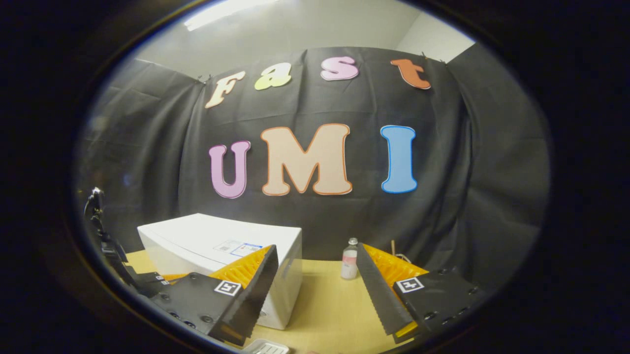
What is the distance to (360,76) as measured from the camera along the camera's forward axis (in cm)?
57.2

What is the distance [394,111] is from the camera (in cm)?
54.1

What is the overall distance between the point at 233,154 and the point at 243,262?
0.699m

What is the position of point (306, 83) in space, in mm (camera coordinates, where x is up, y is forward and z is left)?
(535, 623, 48)

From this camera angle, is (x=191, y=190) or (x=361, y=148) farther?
(x=191, y=190)

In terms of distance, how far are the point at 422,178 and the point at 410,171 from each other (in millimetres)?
64

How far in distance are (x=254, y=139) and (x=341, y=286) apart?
75.7cm

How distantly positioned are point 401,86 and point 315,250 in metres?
0.948

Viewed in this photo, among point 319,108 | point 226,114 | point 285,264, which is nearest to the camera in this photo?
point 285,264

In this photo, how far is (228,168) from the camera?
68.1 cm

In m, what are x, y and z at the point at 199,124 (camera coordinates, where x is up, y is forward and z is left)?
(0.416, 0.752, 0.762)

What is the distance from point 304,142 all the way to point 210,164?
54.0 cm

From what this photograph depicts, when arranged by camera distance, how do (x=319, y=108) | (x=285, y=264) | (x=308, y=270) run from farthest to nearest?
(x=319, y=108)
(x=308, y=270)
(x=285, y=264)

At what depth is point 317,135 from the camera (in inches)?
23.38

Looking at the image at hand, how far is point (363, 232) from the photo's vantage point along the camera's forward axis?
578 mm

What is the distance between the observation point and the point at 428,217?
531mm

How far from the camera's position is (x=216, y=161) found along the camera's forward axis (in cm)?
70.0

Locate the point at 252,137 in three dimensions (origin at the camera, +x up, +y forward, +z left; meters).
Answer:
(0.225, 0.651, 0.293)

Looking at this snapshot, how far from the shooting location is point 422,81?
505 millimetres

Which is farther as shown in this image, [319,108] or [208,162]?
[208,162]

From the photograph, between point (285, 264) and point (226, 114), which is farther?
point (226, 114)

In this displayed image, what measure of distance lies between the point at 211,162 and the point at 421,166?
1.004 metres

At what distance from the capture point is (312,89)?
614mm
